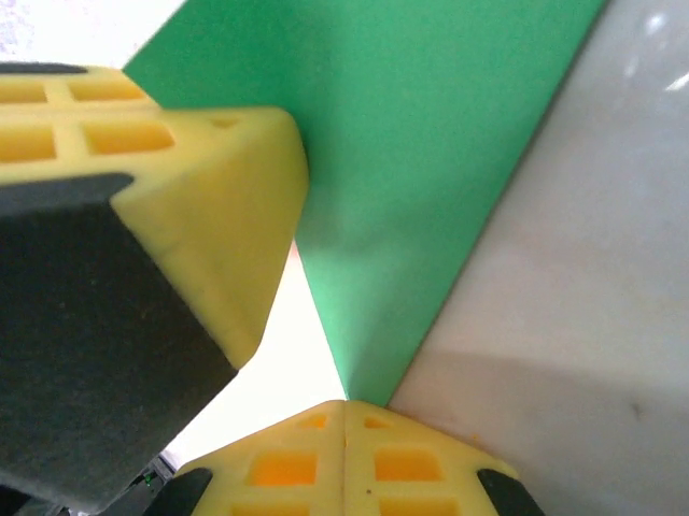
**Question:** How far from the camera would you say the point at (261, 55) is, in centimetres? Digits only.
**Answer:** 6.1

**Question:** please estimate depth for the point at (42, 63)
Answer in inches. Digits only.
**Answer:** 2.8

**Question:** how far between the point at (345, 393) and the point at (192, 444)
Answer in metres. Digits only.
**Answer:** 0.186

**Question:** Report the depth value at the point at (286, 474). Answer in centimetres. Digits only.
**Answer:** 7.2

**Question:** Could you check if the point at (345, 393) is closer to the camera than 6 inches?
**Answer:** yes

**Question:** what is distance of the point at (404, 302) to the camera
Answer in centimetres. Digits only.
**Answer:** 7.3

